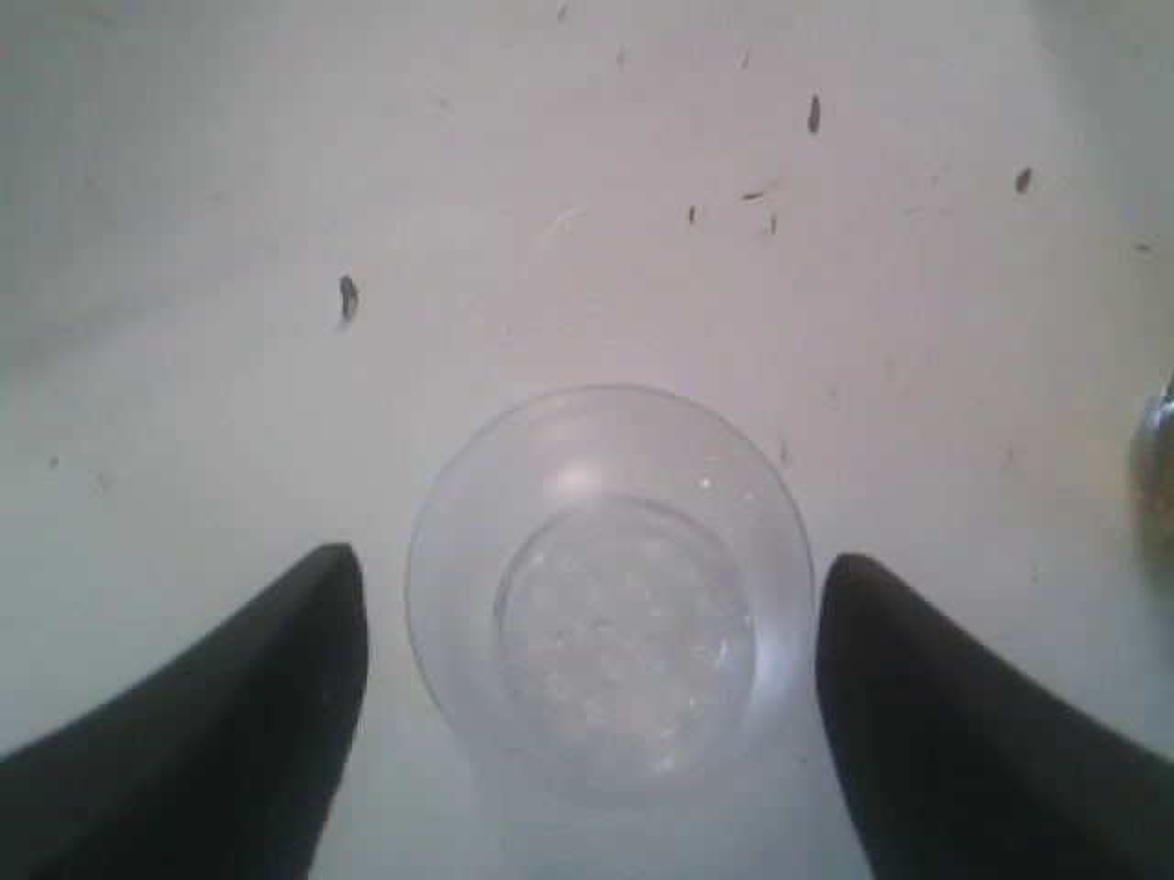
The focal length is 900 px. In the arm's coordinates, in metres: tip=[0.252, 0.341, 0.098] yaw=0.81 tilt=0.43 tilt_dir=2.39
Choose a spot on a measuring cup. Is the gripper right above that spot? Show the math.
Measuring cup: pixel (608, 589)
Spot straight below the gripper: (583, 573)
Error right in the picture ≈ 0.006 m
Error up in the picture ≈ -0.004 m
Picture right, in the arm's axes = (cos(yaw), sin(yaw)) = (cos(0.81), sin(0.81)) = (0.689, 0.724)
Picture up, in the arm's axes = (-sin(yaw), cos(yaw)) = (-0.724, 0.689)
Move = error right * picture right + error up * picture up = 0.006 * (0.689, 0.724) + (-0.004) * (-0.724, 0.689) = (0.007, 0.002) m
New position = tip + move = (0.252, 0.341) + (0.007, 0.002) = (0.259, 0.343) m
Length of the move = sqrt(0.007^2 + 0.002^2) = 0.007 m
Lined up (within 0.02 m)? 0.007 < 0.02, so yes
